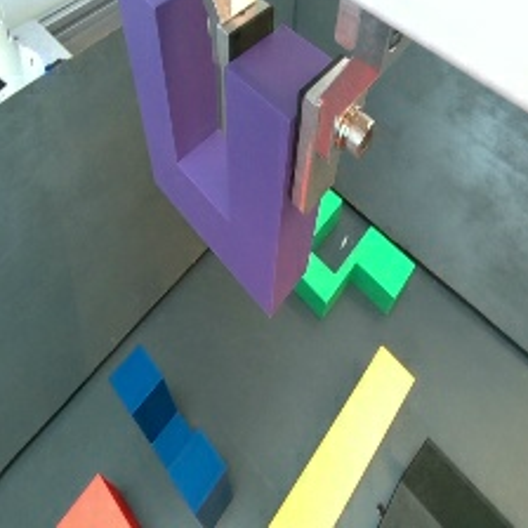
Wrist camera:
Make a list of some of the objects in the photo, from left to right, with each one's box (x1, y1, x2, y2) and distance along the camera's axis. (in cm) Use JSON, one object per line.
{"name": "blue block", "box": [111, 346, 177, 443], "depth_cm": 28.0}
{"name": "blue block", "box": [153, 412, 193, 469], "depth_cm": 32.4}
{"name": "blue block", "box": [167, 431, 226, 519], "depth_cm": 25.3}
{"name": "yellow rectangular block", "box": [271, 346, 415, 528], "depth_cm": 31.0}
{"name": "green block", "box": [351, 226, 415, 314], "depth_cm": 40.9}

